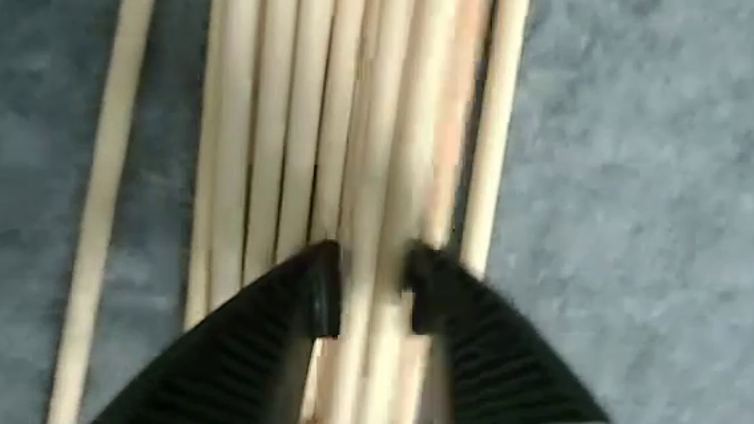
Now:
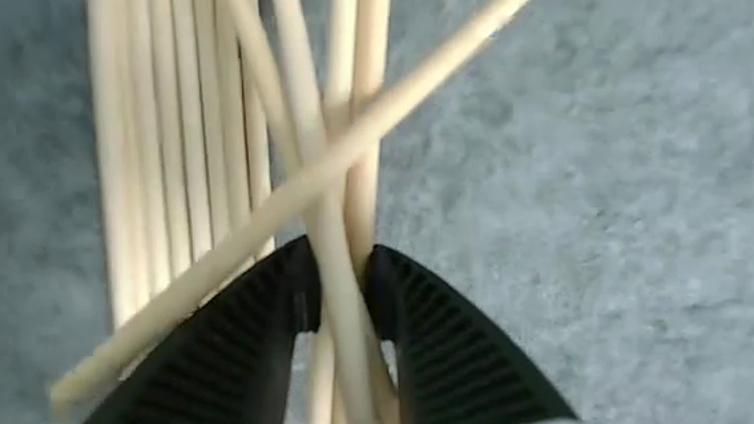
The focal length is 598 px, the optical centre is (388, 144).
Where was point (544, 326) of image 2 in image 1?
[636, 293]
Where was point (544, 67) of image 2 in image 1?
out of view
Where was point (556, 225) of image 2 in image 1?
[684, 167]
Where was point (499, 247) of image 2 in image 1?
[604, 184]
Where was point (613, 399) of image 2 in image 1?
[696, 394]
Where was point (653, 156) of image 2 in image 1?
out of view
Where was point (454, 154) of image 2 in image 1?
[576, 49]
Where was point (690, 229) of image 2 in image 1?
out of view
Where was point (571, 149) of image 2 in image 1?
[729, 71]
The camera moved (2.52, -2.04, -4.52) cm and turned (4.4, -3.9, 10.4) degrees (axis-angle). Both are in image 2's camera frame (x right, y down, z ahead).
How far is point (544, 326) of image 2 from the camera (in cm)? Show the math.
In image 1: (636, 293)
Lens distortion: small
With the camera's turn undone = (636, 293) rotated by (-4.4, 3.9, -10.4) degrees = (719, 294)
Parallax in x = 719 - 544 = 175 px
Pixels from centre = 719 - 388 = 331 px
Depth = (focal length × move right - pixels from centre × move ahead) / parallax = (598 × 2.52 - 331 × (-4.52)) / 175 = (1506.96 - (-1496.12)) / 175 = 3003.08 / 175 = 17.2 cm
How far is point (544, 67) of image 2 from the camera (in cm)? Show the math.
In image 1: out of view, so can't triangulate
Depth ≈ 16.4 cm
